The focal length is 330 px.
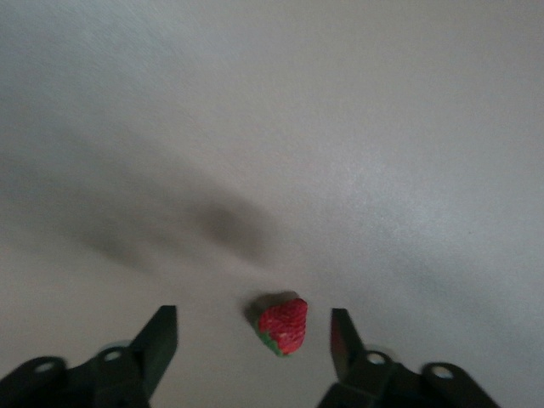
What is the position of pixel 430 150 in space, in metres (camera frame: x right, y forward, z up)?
(0.099, 0.209, 0.036)

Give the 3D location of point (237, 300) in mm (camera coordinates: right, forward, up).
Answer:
(-24, 217, -61)

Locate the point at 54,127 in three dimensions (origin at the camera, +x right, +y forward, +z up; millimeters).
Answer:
(-122, 182, 45)

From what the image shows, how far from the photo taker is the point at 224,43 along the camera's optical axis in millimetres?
182

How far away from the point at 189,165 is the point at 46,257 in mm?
103

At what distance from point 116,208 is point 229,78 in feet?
0.331

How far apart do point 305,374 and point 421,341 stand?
88 mm

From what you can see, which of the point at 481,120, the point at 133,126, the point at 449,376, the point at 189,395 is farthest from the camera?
the point at 189,395

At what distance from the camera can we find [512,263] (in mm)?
234

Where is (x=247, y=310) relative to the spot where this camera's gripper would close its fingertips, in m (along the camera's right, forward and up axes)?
(-0.008, 0.055, -0.006)

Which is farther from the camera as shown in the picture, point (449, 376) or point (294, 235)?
point (294, 235)

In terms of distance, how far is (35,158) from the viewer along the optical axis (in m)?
0.184

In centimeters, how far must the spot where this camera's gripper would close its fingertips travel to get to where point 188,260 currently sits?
6.8

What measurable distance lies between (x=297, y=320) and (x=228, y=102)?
5.45 inches

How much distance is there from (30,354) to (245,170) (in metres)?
0.181

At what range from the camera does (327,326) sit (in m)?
0.229

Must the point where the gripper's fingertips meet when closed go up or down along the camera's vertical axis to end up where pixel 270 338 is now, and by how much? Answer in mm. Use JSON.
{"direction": "down", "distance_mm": 20}

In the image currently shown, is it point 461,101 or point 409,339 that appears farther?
point 409,339

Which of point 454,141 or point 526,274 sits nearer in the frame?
point 454,141

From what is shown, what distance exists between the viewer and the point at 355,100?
197mm

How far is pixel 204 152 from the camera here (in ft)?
0.636

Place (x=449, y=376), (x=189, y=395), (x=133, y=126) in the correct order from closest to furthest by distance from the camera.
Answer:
(x=449, y=376) → (x=133, y=126) → (x=189, y=395)

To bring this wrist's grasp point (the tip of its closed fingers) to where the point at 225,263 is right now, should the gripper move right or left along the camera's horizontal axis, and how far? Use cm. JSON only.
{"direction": "left", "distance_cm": 2.1}

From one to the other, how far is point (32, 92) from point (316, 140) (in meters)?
0.160

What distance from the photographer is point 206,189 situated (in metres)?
0.199

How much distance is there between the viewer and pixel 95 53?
0.577 feet

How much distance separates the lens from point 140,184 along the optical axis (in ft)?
0.635
